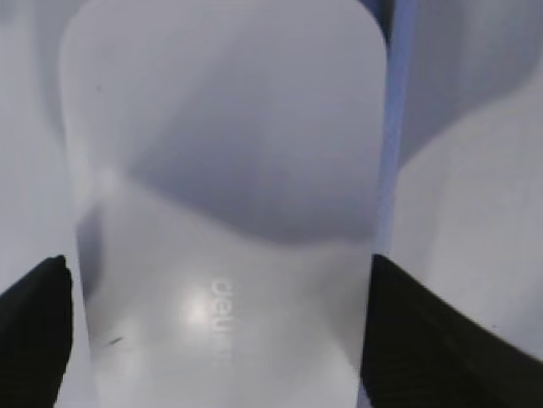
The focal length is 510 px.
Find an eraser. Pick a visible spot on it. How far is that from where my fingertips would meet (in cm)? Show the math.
Where the fingertips would meet: at (209, 287), depth ≈ 12.1 cm
Eraser: at (222, 158), depth ≈ 10.3 cm
Ahead = object depth - fingertip depth = 10.3 - 12.1 = -1.8 cm
Right of the fingertips ≈ 0.3 cm
Down from the fingertips ≈ -3.0 cm
Distance = √(ahead² + right² + down²) = √((-1.8)² + 0.3² + (-3.0)²) = 3.5 cm
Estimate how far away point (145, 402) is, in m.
0.12
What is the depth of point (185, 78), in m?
0.10
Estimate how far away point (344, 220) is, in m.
0.11
